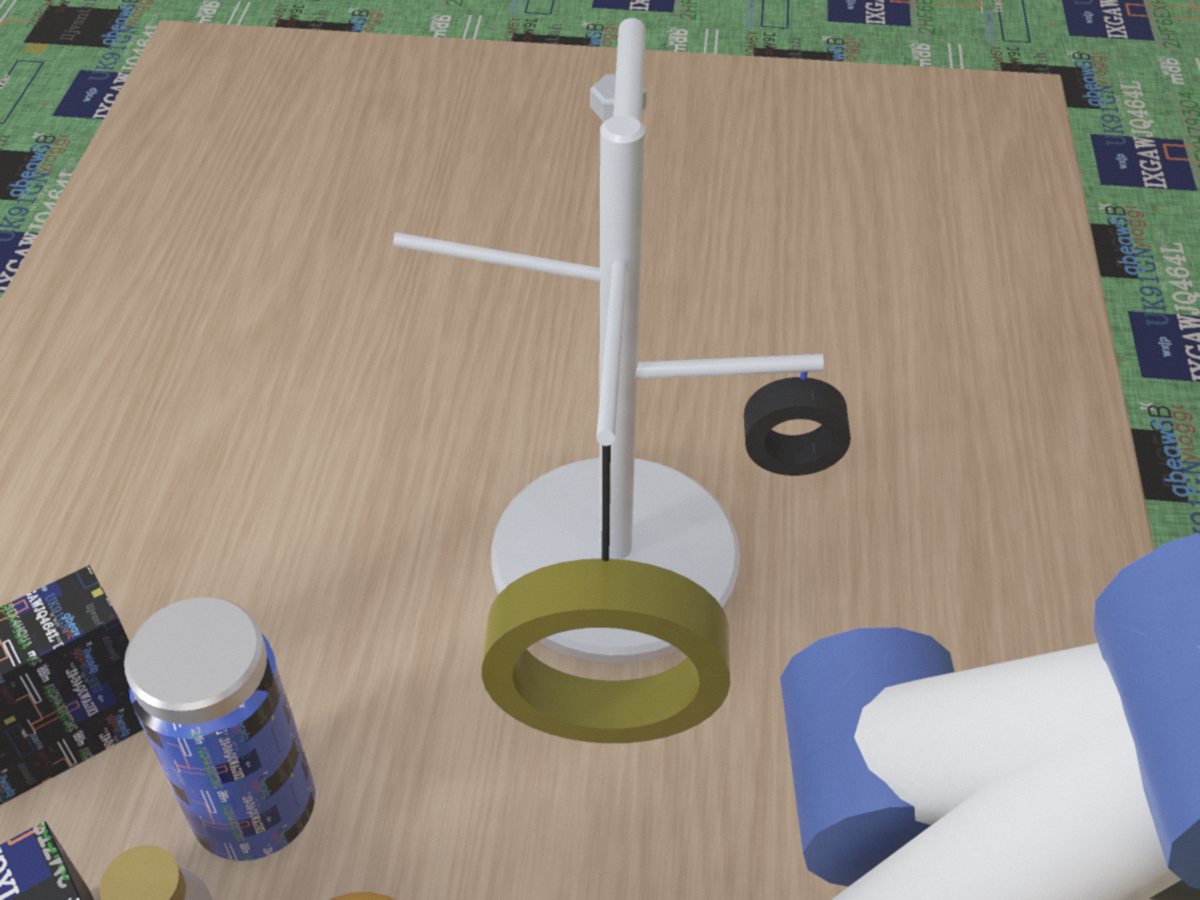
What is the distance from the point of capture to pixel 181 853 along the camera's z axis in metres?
0.663

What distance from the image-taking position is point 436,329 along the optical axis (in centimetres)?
90.1

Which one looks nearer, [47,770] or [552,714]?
[552,714]

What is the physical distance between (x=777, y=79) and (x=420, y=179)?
11.64 inches

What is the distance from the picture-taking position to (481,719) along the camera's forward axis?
711mm

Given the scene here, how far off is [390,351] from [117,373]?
0.558ft

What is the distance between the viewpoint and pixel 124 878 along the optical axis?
54.2 centimetres

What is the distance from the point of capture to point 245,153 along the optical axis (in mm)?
1024

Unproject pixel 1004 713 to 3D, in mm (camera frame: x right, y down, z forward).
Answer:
(104, 68, 360)

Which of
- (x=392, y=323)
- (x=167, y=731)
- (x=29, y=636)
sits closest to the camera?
(x=167, y=731)

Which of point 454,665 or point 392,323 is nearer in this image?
point 454,665

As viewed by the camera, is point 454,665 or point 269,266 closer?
point 454,665

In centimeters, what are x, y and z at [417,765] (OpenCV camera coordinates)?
(-9.1, 15.7, 69.4)

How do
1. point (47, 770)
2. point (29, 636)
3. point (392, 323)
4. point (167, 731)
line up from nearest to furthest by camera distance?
1. point (167, 731)
2. point (29, 636)
3. point (47, 770)
4. point (392, 323)

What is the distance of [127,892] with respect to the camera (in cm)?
53.8

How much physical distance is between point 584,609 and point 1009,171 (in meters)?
0.626

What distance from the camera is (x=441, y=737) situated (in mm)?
704

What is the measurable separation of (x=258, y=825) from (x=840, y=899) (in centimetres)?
31.8

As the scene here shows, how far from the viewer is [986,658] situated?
736 millimetres

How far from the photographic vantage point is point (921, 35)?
2313 mm

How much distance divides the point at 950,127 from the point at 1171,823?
83.0cm

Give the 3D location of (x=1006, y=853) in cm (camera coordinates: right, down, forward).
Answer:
(10.1, 10.1, 34.8)

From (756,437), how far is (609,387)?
177 millimetres
